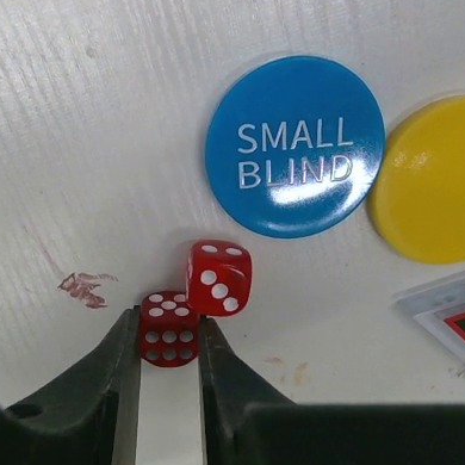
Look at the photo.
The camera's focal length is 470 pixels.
[request] Could you tell me the width of the red die at <217, 290>? Tell me briefly.
[reply] Best guess: 1.8 cm.
[request] To grasp the blue disc at <295, 138>, what opening width is needed? Tell me briefly.
[reply] 5.0 cm wide.
[request] I'd like the distance from the camera to the yellow disc at <456, 188>. Tell me briefly.
[reply] Somewhere near 13.6 cm.
